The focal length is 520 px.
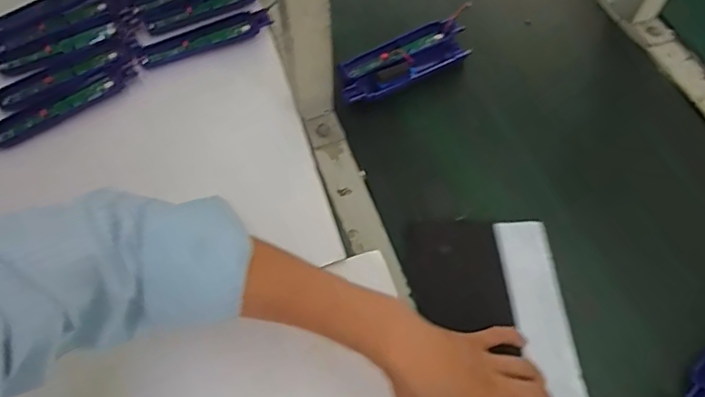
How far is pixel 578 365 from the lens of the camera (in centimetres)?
48.8

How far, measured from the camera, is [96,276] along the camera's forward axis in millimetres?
325

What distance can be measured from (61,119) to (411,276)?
1.388 feet

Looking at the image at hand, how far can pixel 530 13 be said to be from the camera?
70.7cm

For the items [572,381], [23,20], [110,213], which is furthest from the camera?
[23,20]

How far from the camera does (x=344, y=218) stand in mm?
544

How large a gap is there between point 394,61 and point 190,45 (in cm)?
25.1

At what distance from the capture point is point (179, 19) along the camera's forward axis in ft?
2.14

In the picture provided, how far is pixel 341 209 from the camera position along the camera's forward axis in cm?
54.8

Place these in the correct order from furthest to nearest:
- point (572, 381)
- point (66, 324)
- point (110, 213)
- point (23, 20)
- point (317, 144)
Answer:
point (23, 20), point (317, 144), point (572, 381), point (110, 213), point (66, 324)

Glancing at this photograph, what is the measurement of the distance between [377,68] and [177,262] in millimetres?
365

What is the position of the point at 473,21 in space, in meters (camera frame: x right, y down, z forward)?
(0.158, -0.232, 0.680)

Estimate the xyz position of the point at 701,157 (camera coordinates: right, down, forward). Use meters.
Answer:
(0.394, -0.046, 0.594)

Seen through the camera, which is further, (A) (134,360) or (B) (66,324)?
(A) (134,360)

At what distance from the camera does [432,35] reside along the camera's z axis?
0.66 metres

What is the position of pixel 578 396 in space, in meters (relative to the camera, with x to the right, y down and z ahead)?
(0.199, 0.174, 0.470)

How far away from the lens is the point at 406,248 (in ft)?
1.73

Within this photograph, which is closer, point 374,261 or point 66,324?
point 66,324

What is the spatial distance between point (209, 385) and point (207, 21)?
0.43 metres

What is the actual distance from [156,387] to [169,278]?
6.75 inches

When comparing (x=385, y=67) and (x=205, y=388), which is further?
(x=385, y=67)

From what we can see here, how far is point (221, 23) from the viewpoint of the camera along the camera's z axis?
0.65m

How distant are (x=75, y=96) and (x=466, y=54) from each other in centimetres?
46.7
